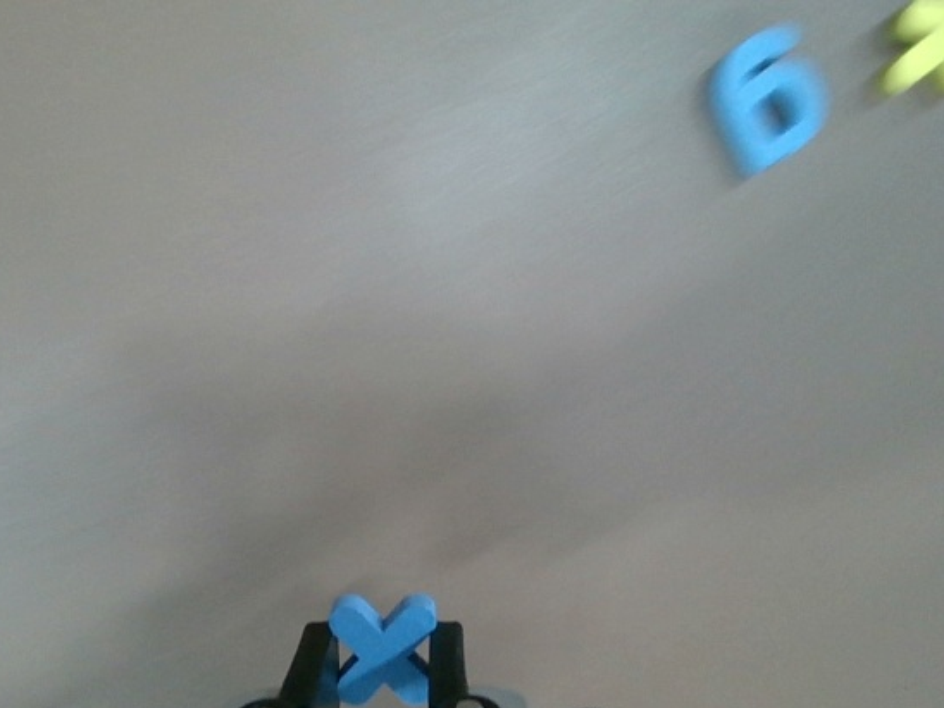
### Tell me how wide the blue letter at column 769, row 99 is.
about 3.2 cm

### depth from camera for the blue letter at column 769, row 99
about 18.5 cm

